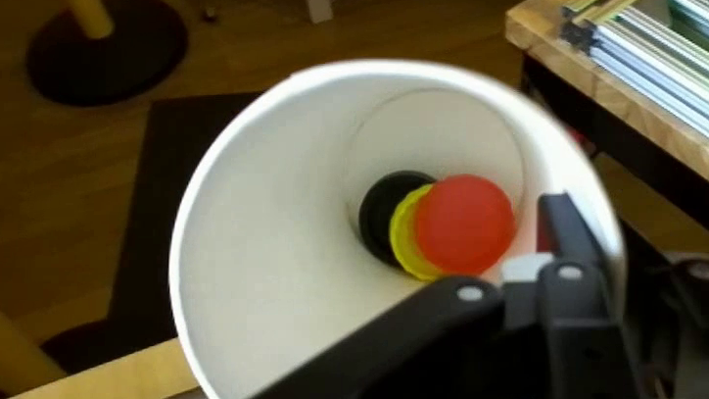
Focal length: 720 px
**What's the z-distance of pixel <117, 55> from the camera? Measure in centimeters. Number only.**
182.2

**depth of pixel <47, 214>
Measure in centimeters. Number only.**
157.6

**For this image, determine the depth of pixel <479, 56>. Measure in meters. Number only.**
1.746

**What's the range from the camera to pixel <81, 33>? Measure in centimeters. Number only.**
189.0

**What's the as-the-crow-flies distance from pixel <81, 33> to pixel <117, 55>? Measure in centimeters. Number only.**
14.2

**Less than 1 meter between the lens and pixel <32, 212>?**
Nope

